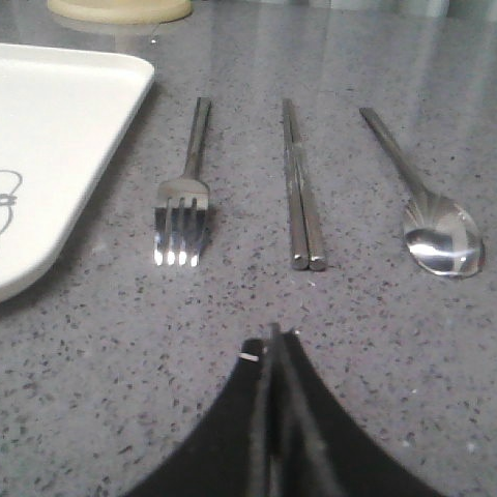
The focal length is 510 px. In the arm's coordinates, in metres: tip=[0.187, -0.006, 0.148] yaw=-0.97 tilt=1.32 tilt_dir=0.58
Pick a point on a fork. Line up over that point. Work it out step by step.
Fork: pixel (185, 198)
Going straight down, the gripper lands at: (271, 482)
Error right in the image ≈ -0.038 m
Error up in the image ≈ 0.120 m
Image right, in the arm's axes = (cos(yaw), sin(yaw)) = (cos(-0.97), sin(-0.97)) = (0.565, -0.825)
Image up, in the arm's axes = (-sin(yaw), cos(yaw)) = (0.825, 0.565)
Move = error right * image right + error up * image up = -0.038 * (0.565, -0.825) + 0.120 * (0.825, 0.565) = (0.078, 0.099) m
Goal = tip + move = (0.187, -0.006) + (0.078, 0.099) = (0.265, 0.093) m
Length of the move = sqrt(0.078^2 + 0.099^2) = 0.126 m
Lined up before the move (within 0.02 m)? 0.126 >= 0.02, so no
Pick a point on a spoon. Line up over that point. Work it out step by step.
Spoon: pixel (428, 207)
Going straight down, the gripper lands at: (271, 482)
Error right in the image ≈ 0.083 m
Error up in the image ≈ 0.146 m
Image right, in the arm's axes = (cos(yaw), sin(yaw)) = (cos(-0.97), sin(-0.97)) = (0.565, -0.825)
Image up, in the arm's axes = (-sin(yaw), cos(yaw)) = (0.825, 0.565)
Move = error right * image right + error up * image up = 0.083 * (0.565, -0.825) + 0.146 * (0.825, 0.565) = (0.167, 0.014) m
Goal = tip + move = (0.187, -0.006) + (0.167, 0.014) = (0.354, 0.008) m
Length of the move = sqrt(0.167^2 + 0.014^2) = 0.168 m
Lined up before the move (within 0.02 m)? 0.168 >= 0.02, so no
